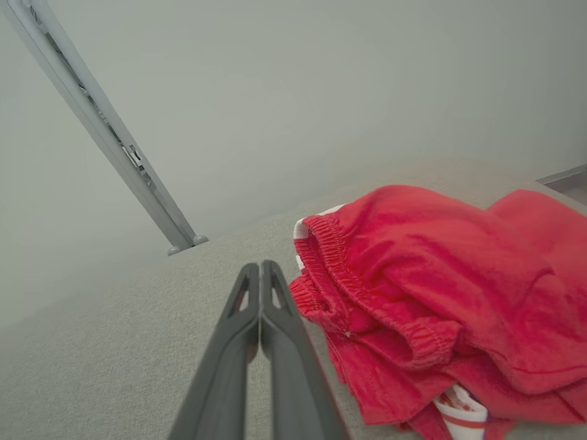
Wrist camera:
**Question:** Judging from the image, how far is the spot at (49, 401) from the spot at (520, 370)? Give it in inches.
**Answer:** 16.5 in

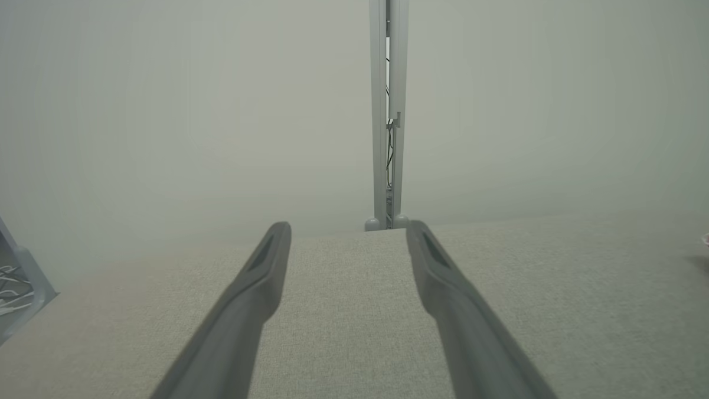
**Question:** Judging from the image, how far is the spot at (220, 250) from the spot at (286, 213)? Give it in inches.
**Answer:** 12.4 in

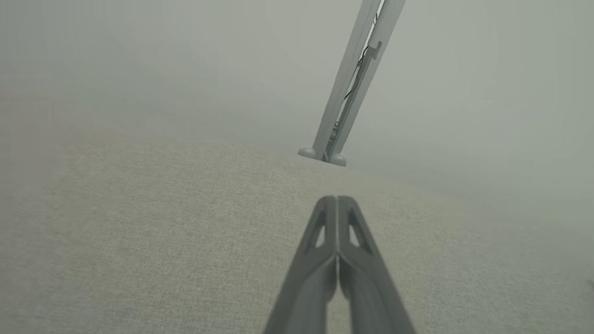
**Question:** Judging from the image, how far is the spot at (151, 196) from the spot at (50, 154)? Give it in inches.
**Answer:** 4.1 in

